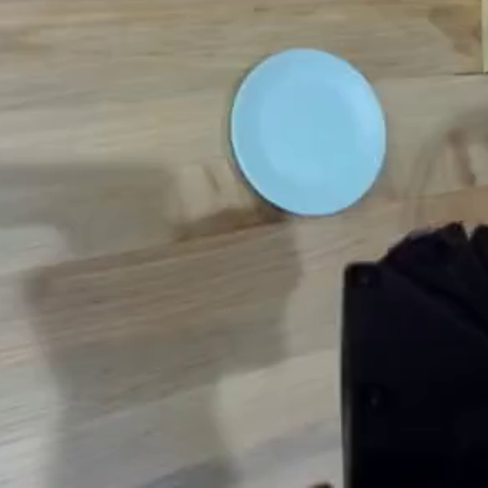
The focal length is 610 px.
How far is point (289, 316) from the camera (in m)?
0.41
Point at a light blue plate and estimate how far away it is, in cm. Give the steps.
Pixel: (306, 114)
Edge pixels: (308, 49), (308, 214)
Span in pixels = 214 − 49 = 165 px
Real span ≈ 11.4 cm
Distance from the camera = focal length × real span / span in pixels = 610 × 11.4 / 165 = 42.1 cm
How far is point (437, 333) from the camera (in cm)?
14.6
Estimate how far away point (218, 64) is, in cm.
40.0
